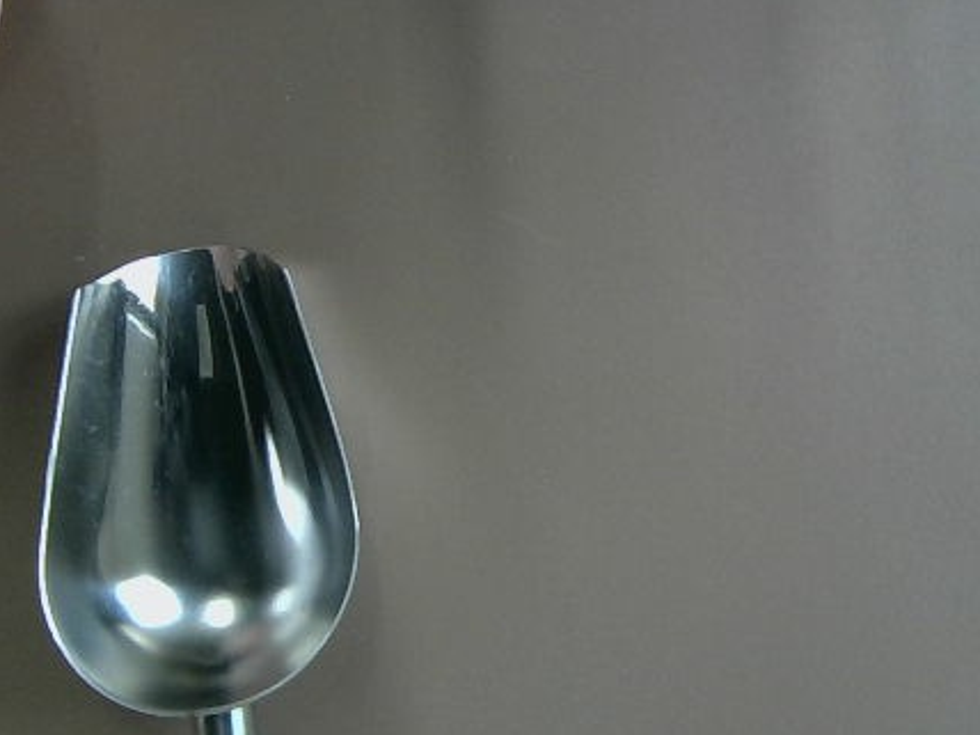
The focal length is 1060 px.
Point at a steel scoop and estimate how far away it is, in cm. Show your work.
Location: (193, 486)
Edges: (40, 549), (358, 549)
Size in pixels = 358 − 40 = 318 px
True size ≈ 9.7 cm
Distance from the camera = focal length × true size / size in pixels = 1060 × 9.7 / 318 = 32.3 cm
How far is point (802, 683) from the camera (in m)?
0.372
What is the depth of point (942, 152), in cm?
37.7
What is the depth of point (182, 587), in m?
0.335
